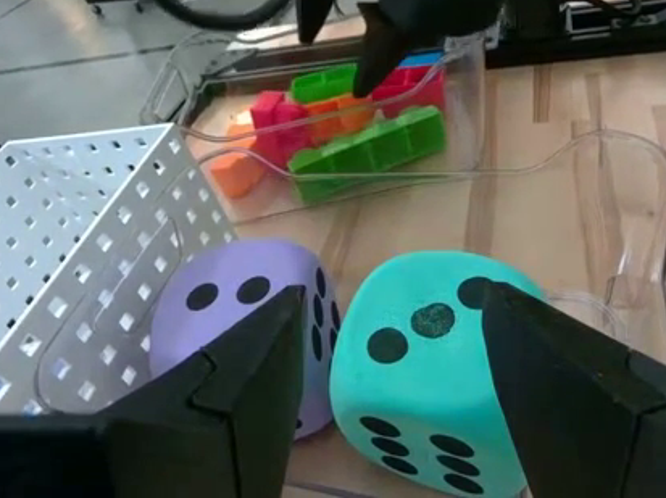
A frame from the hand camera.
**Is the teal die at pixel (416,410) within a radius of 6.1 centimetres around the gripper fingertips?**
no

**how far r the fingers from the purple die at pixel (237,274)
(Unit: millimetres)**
166

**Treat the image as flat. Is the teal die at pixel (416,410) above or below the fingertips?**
below

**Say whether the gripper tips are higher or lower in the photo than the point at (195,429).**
higher

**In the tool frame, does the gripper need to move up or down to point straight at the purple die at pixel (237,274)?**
down

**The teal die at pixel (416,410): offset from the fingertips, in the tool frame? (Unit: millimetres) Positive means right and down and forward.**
[14, 77, 57]

